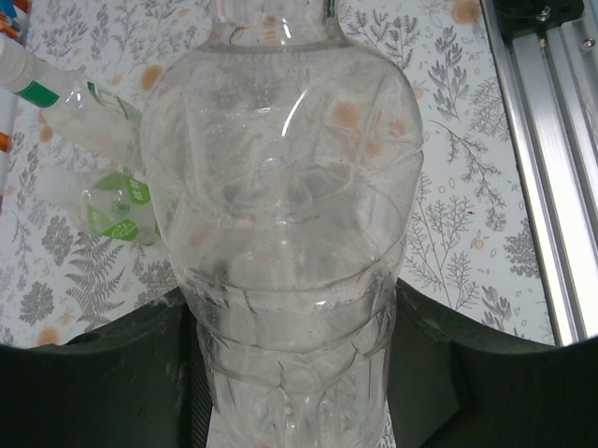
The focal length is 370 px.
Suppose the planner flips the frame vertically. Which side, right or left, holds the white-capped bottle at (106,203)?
left
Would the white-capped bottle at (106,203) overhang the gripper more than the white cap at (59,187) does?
yes
